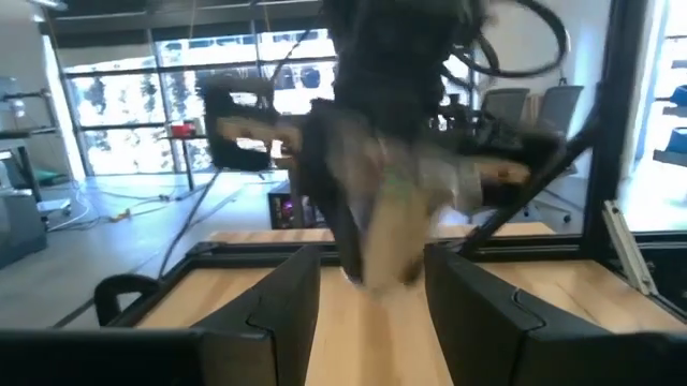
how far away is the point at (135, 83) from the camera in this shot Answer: Its depth is about 4.46 m.
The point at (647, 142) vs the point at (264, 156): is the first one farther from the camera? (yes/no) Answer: Yes.
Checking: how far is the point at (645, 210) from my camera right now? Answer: Its depth is about 2.92 m.
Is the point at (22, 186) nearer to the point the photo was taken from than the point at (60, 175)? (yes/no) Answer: Yes.
